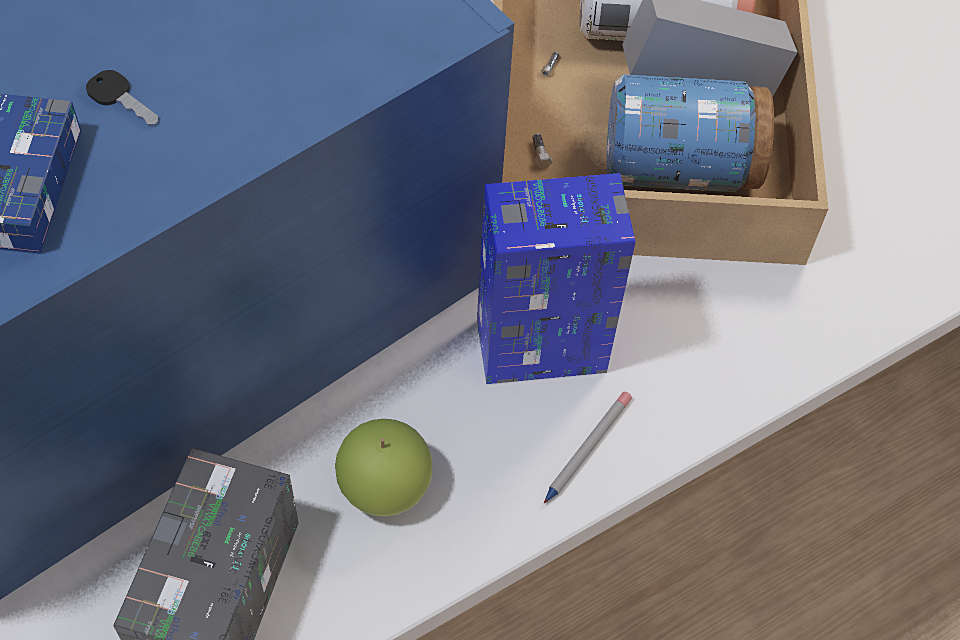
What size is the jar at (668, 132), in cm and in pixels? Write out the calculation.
True size ~ 12.7 cm
Edges: (608, 129), (772, 138)
Apparent size = sqrt((772 - 608)**2 + (138 - 129)**2) = 164 px
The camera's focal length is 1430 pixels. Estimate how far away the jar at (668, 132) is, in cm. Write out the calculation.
Distance = focal length * true size / apparent size = 1430 * 12.7 / 164 = 110.7 cm
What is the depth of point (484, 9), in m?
0.896
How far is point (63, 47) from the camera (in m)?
0.869
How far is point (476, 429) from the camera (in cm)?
105.2
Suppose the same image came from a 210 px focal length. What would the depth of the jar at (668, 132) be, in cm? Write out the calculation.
Distance = focal length * true size / apparent size = 210 * 12.7 / 164 = 16.3 cm
